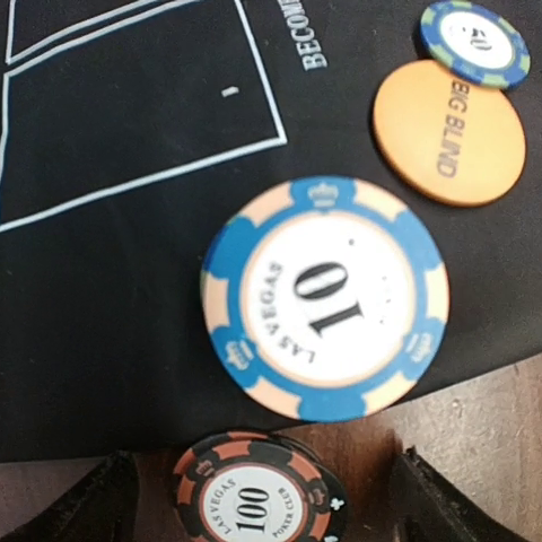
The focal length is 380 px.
The gripper should point straight at the orange disc at [448, 132]. How far must it move in each in-plane direction?
5.2 cm to the right; 8.6 cm up
how far do the fingers have to go forward to get to the orange disc at [448, 132]
4.1 cm
